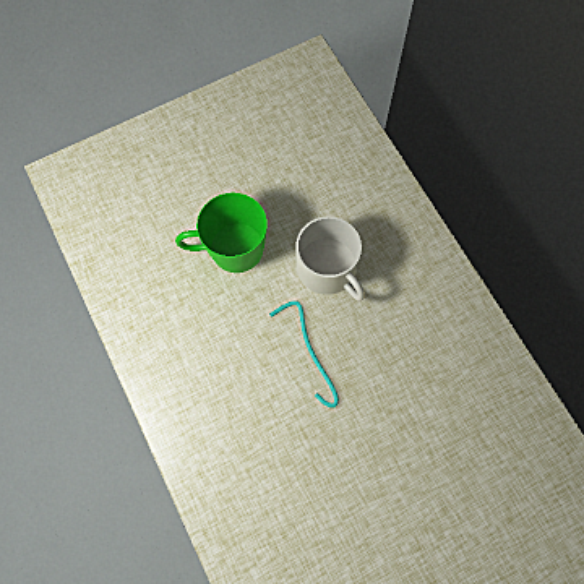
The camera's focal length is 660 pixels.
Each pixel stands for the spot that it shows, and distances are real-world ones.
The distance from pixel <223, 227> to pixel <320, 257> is 0.15 m.
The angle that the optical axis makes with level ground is 72 deg.
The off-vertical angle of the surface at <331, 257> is 90 deg.
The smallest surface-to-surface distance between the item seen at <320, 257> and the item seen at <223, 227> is 0.04 m.
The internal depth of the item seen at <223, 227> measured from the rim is 0.08 m.
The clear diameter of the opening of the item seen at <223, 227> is 0.09 m.
